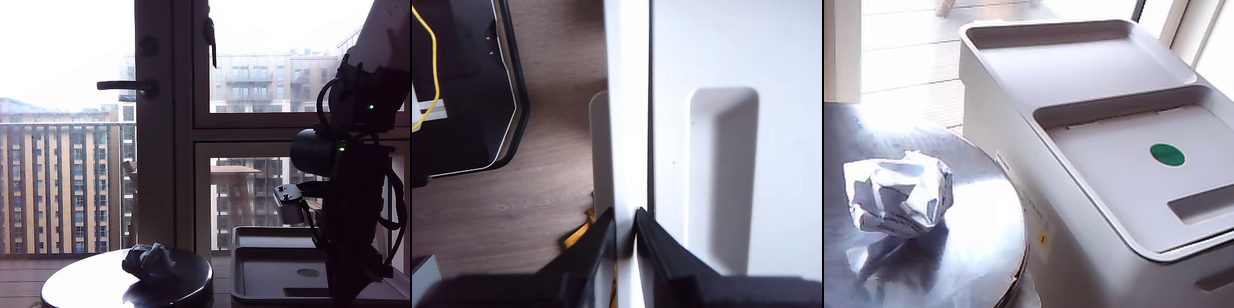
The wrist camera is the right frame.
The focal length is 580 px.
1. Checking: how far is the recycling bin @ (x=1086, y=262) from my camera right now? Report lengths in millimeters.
Approximately 503 mm
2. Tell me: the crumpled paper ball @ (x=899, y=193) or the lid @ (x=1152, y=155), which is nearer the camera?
The crumpled paper ball
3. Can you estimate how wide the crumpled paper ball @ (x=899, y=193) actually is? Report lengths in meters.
Approximately 0.077 m
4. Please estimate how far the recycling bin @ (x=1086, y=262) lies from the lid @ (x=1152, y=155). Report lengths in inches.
Approximately 5.5 in
